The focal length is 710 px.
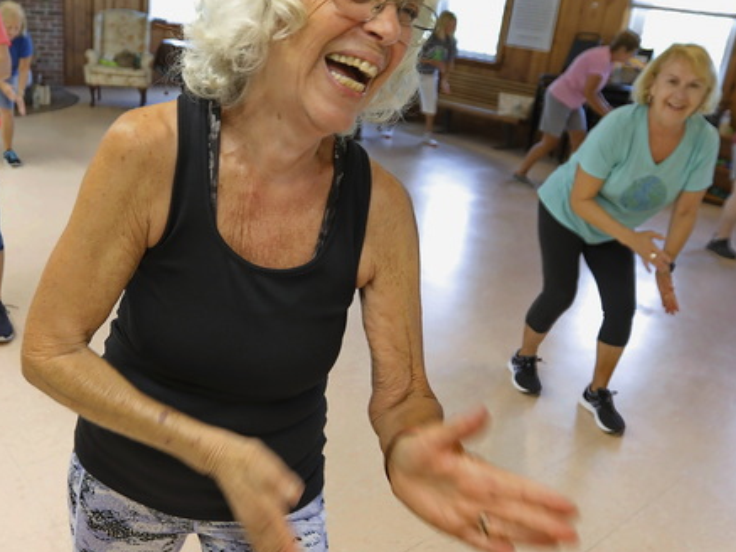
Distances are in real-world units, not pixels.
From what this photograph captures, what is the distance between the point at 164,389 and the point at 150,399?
0.26 feet

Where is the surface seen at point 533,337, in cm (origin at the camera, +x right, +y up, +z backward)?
(69, -26, -306)

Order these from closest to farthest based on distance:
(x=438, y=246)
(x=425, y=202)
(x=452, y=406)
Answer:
(x=452, y=406) → (x=438, y=246) → (x=425, y=202)

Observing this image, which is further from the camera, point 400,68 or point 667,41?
point 667,41

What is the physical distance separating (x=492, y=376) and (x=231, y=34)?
8.15 ft

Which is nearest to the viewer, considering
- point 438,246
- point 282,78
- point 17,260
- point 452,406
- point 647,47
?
point 282,78

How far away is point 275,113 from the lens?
97 cm

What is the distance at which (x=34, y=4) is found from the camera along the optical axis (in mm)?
8458

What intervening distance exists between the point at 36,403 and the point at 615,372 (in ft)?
8.27

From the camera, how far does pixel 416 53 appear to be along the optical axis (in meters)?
1.14

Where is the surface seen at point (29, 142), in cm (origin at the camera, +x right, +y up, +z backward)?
(-298, 118, -605)

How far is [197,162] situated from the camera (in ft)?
3.06

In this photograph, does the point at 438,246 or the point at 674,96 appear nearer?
the point at 674,96

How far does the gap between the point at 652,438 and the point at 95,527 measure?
93.3 inches

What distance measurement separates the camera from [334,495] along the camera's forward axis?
2.24m

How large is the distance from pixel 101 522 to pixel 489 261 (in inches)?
147

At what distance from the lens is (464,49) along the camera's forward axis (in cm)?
937

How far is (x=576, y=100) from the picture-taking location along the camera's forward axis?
246 inches

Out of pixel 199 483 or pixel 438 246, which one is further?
pixel 438 246

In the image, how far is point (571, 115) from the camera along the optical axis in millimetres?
6448

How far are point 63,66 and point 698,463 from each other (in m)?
8.90

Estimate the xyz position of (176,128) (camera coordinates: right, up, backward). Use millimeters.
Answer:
(-258, 197, -935)

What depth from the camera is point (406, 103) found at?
4.00 feet
